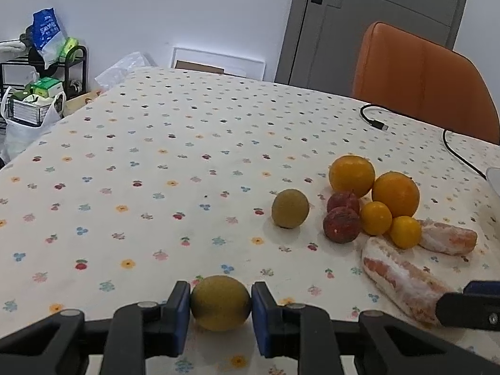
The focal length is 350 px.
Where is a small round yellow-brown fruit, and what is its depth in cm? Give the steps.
Pixel: (220, 302)
Endpoints: (220, 275), (220, 332)
Span in pixels = 332 − 275 = 57 px
Real span ≈ 2.5 cm
Distance = focal length × real span / span in pixels = 350 × 2.5 / 57 = 15.4 cm
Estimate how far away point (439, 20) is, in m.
1.389
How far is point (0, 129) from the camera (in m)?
1.793
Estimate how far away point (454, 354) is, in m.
0.064
